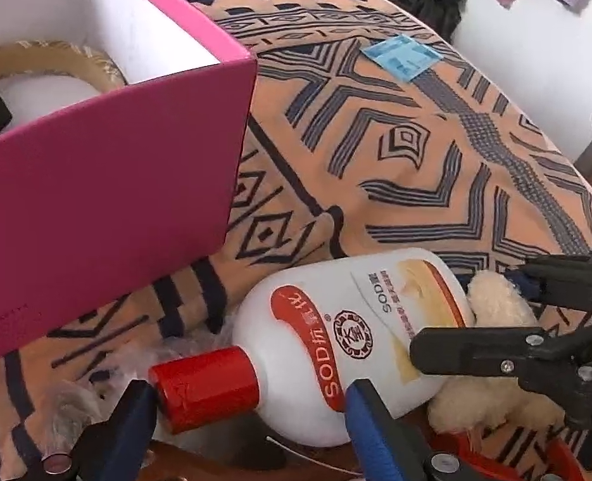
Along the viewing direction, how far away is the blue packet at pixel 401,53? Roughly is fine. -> about 15 in
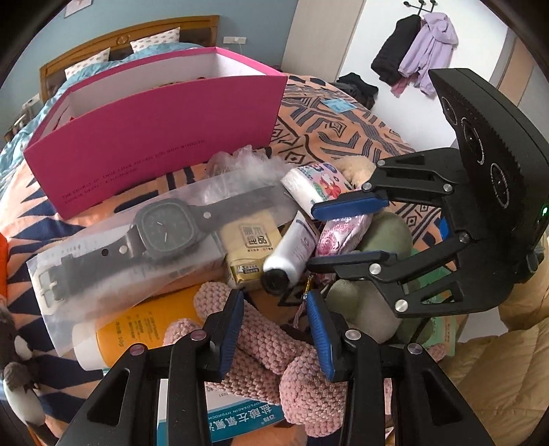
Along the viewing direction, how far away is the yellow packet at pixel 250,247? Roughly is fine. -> about 6 in
